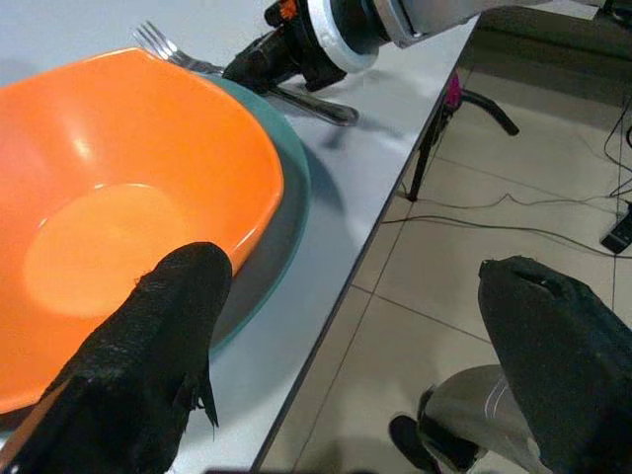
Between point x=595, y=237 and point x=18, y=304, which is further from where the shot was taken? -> My answer is point x=595, y=237.
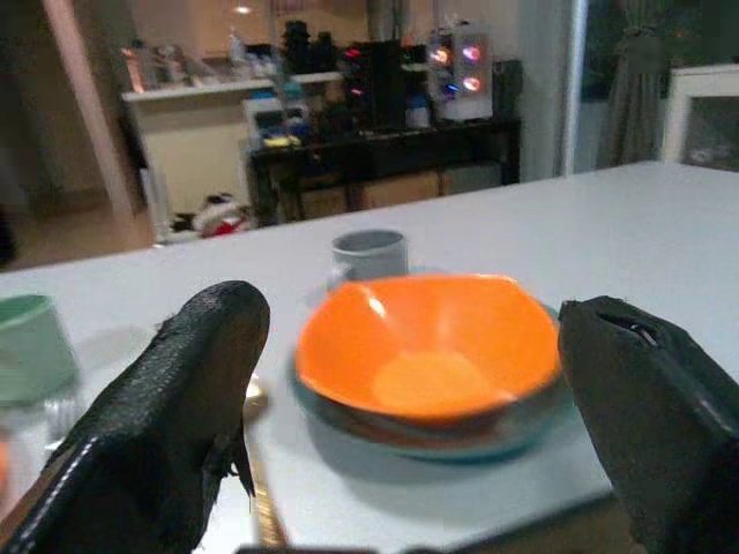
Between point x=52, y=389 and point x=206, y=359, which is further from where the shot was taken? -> My answer is point x=52, y=389.
